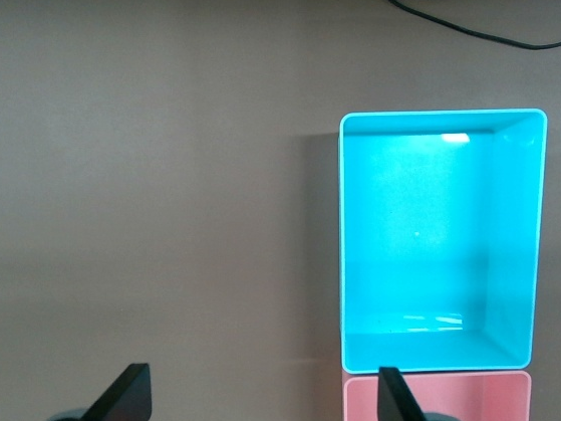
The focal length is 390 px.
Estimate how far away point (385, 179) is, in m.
0.552
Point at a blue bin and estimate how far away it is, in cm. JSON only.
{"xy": [442, 187], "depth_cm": 55.3}
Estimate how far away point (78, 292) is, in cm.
57.6
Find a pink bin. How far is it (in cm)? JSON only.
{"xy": [490, 402], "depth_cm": 57.2}
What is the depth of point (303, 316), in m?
0.579
